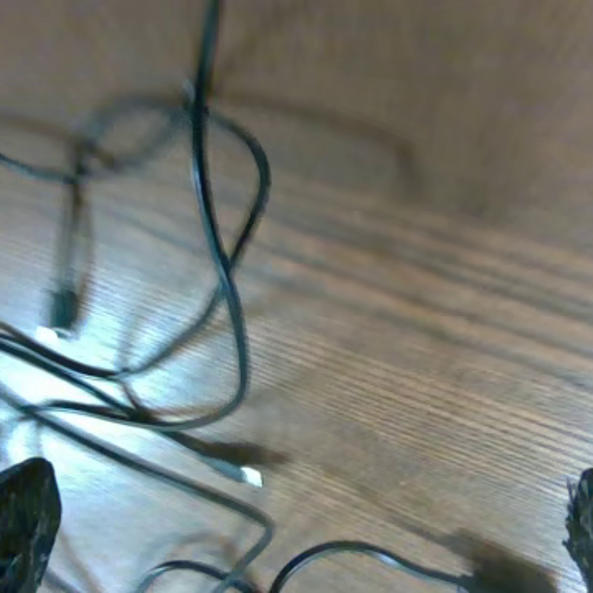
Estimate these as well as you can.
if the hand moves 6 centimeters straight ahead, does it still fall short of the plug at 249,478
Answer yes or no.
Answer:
yes
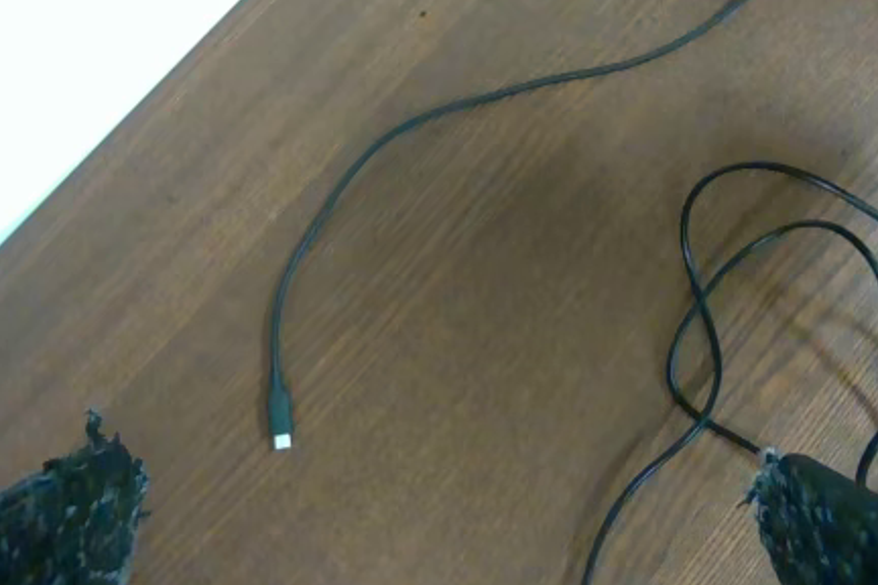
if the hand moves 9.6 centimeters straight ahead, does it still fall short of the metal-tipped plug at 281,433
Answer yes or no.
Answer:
yes
